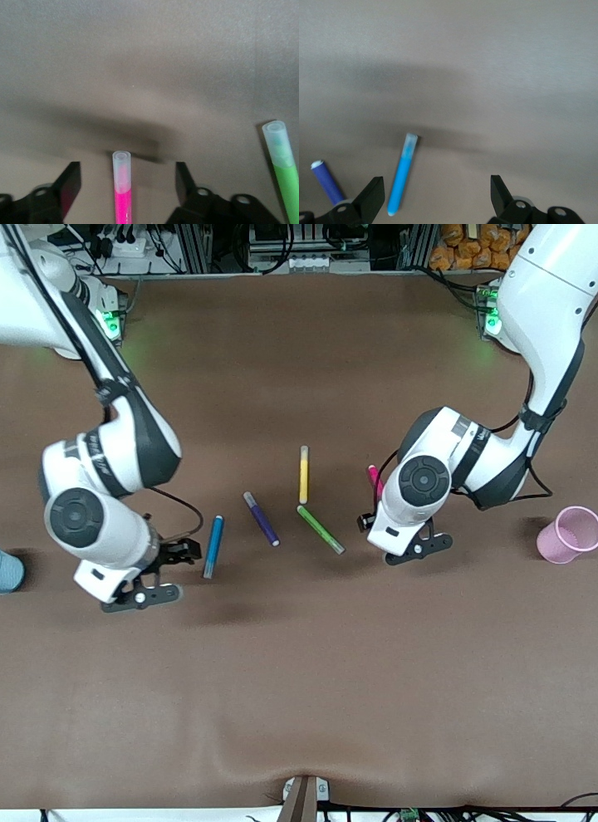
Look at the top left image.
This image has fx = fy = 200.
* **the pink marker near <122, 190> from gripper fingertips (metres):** 0.023
